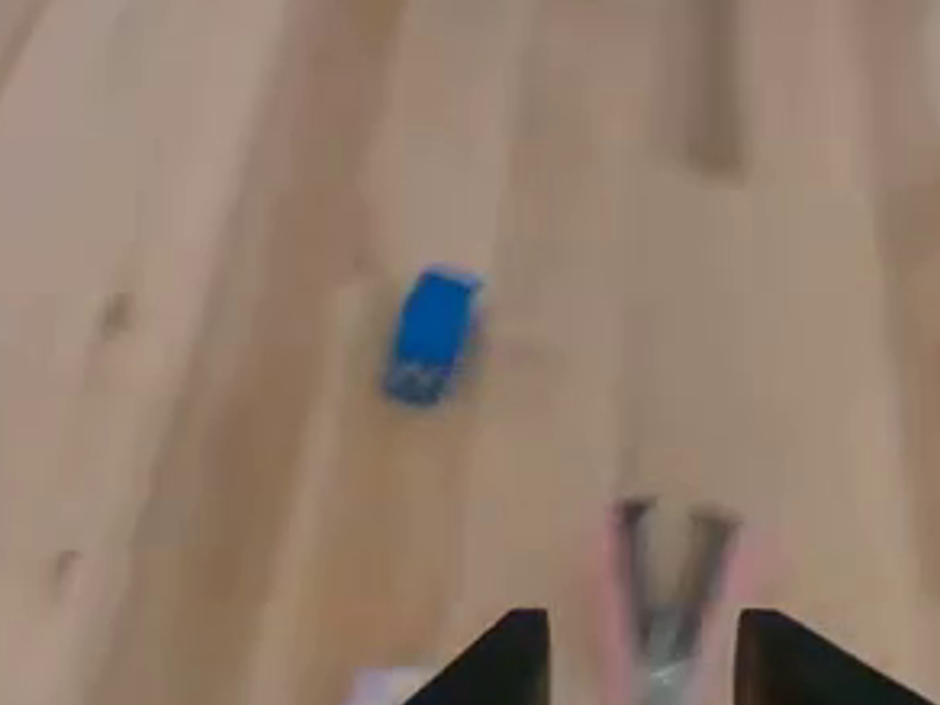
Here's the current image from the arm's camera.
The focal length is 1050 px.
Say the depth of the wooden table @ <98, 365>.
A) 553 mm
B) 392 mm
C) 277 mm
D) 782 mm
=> C
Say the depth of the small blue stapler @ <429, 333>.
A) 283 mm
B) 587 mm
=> A
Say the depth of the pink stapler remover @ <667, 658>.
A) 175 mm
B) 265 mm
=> B
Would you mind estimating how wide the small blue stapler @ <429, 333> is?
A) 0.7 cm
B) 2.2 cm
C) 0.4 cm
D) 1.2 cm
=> B
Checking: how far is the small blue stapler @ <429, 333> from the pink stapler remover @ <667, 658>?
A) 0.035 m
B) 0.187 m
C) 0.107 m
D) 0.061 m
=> C
